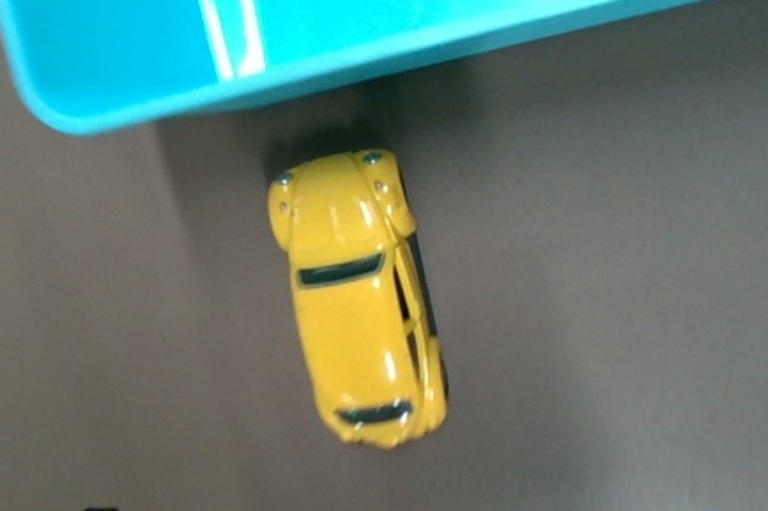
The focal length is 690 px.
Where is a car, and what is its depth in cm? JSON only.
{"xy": [344, 223], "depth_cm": 22.8}
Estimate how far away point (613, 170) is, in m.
0.237
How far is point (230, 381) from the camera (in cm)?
27.7
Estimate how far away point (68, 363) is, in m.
0.286
